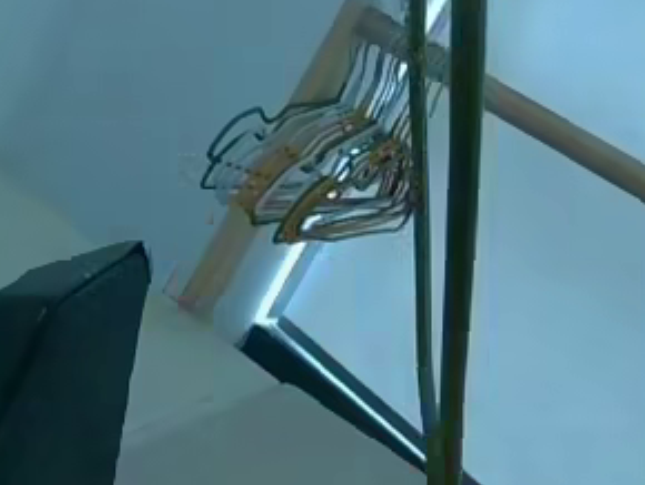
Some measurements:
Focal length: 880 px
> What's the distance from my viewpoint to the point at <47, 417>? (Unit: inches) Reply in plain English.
I'd estimate 3.0 inches.
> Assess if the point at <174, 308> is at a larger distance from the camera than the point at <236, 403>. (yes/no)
Yes.
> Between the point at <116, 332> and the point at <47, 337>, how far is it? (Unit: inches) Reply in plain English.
Just about 0.9 inches.
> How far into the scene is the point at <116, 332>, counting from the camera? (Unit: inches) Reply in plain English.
The depth is 3.8 inches.
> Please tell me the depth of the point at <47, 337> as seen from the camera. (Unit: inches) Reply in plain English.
About 3.0 inches from the camera.
